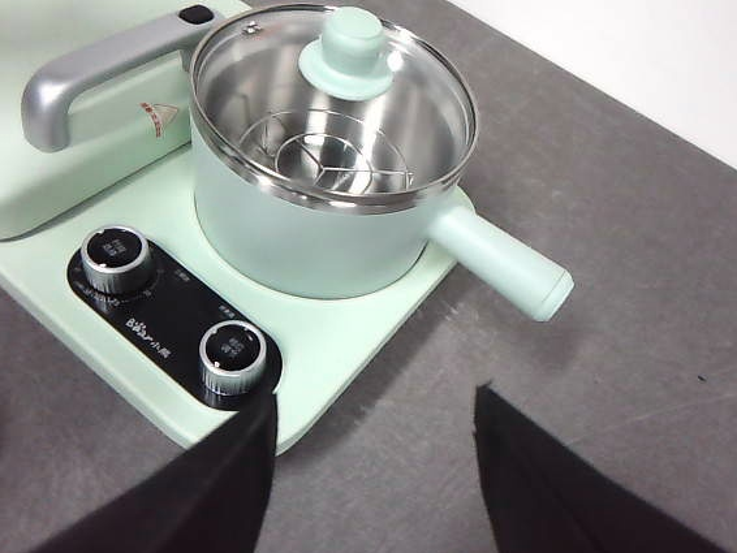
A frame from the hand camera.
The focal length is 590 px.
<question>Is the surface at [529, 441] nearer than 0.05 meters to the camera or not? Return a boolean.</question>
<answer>false</answer>
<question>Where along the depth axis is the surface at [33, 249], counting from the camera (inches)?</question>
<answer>13 inches</answer>
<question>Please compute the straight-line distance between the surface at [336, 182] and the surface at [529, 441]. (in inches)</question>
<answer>11 inches</answer>
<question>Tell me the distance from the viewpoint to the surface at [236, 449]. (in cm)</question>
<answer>9 centimeters</answer>
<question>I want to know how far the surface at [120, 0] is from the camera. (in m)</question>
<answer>0.41 meters</answer>
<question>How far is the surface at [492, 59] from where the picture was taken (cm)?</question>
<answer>65 centimeters</answer>
